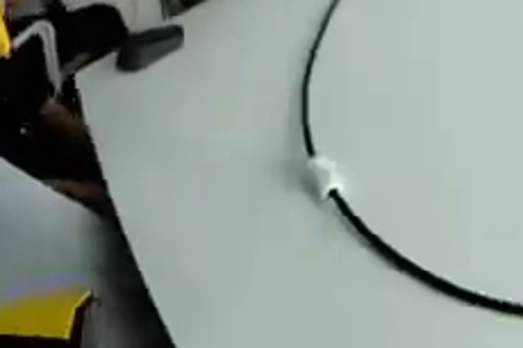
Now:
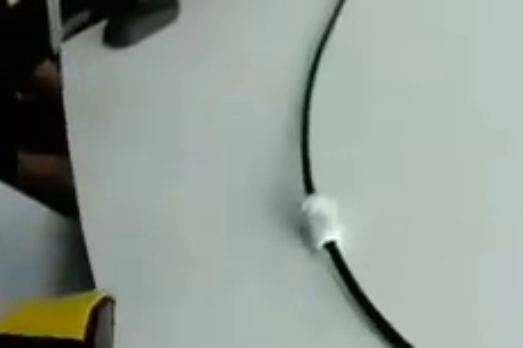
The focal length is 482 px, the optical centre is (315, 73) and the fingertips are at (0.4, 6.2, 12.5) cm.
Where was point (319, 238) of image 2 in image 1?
[323, 188]
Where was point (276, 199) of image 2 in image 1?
[285, 170]
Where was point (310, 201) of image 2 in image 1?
[313, 161]
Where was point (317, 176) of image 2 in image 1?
[318, 146]
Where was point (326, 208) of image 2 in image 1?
[326, 164]
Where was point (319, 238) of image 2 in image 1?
[323, 188]
